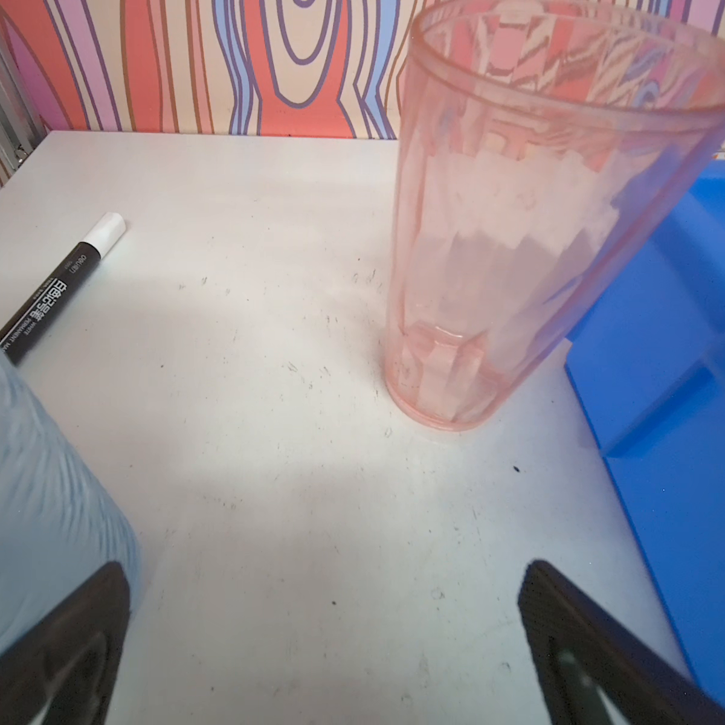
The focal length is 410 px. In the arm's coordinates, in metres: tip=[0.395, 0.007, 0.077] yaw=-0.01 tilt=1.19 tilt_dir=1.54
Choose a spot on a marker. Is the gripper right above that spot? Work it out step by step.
Marker: at (57, 292)
Spot straight below the gripper: (314, 643)
Gap right in the picture ≈ -0.146 m
Gap up in the picture ≈ 0.154 m
Picture right, in the arm's axes = (cos(yaw), sin(yaw)) = (cos(-0.01), sin(-0.01)) = (1.000, -0.010)
Picture up, in the arm's axes = (-sin(yaw), cos(yaw)) = (0.010, 1.000)
Move = gap right × picture right + gap up × picture up = -0.146 × (1.000, -0.010) + 0.154 × (0.010, 1.000) = (-0.144, 0.155) m
New position = tip + move = (0.395, 0.007) + (-0.144, 0.155) = (0.251, 0.162) m
Distance to move = √((-0.144)² + 0.155²) = 0.212 m
Lined up (within 0.02 m)? 0.212 ≥ 0.02, so no
